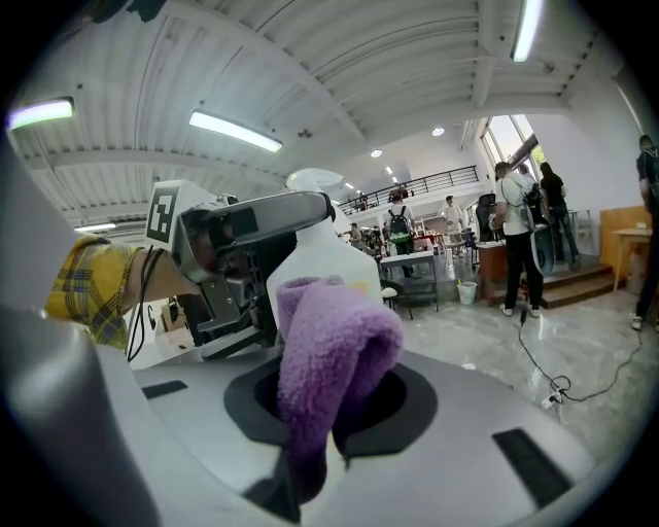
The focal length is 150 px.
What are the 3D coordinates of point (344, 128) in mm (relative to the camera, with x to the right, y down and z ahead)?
(188, -2149, 1992)

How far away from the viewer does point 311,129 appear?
6.279 ft

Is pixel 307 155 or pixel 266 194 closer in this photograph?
pixel 307 155

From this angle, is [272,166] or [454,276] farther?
[272,166]

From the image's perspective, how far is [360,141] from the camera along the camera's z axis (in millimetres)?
2143

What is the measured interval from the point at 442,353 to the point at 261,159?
3726mm

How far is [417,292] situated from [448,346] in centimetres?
107.5

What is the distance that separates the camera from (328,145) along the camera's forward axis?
94.34 inches

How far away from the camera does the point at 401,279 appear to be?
2.35m

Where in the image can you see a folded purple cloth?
(332, 355)

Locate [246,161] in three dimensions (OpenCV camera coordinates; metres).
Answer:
(-1.537, -1.845, 2.277)

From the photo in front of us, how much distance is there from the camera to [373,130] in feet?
6.79

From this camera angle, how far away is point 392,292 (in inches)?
66.70

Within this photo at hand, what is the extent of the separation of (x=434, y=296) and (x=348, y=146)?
2841mm

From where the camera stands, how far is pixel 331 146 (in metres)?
2.43

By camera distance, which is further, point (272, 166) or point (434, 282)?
point (272, 166)

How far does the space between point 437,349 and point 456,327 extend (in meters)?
0.42

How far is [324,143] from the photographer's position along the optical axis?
2.32m
